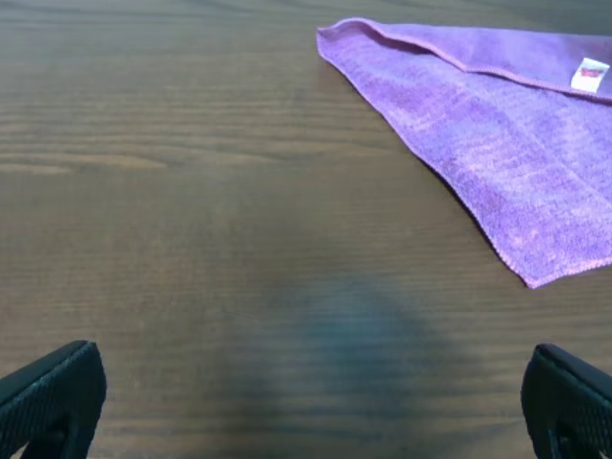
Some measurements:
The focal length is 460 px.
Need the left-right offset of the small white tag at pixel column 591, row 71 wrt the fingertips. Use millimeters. For the small white tag at pixel column 591, row 71: 248 mm to the right.
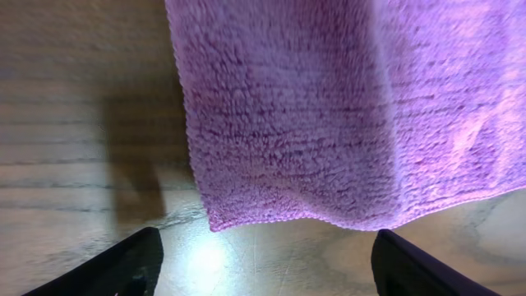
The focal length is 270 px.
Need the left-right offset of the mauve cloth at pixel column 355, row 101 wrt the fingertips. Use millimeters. For the mauve cloth at pixel column 355, row 101: 37 mm to the right.
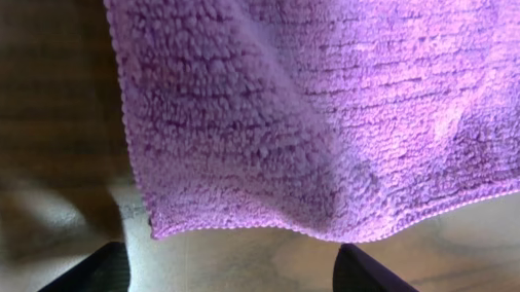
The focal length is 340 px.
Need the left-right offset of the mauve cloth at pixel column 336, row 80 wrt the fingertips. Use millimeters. For the mauve cloth at pixel column 336, row 80: 36 mm to the right.
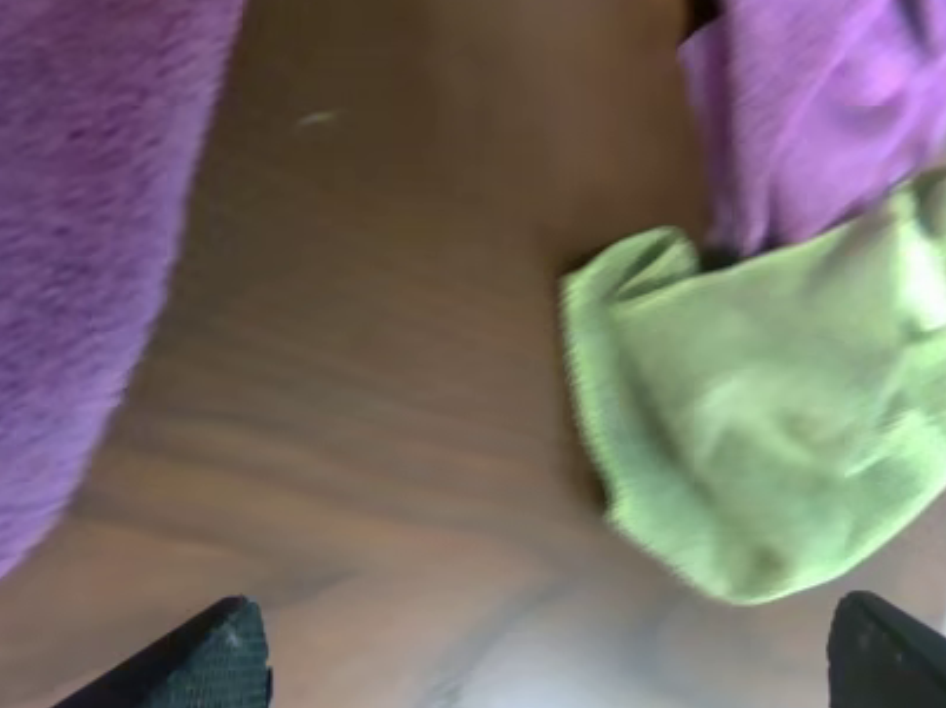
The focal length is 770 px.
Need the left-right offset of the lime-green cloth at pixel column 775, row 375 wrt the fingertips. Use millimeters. For the lime-green cloth at pixel column 775, row 375: 75 mm to the right.
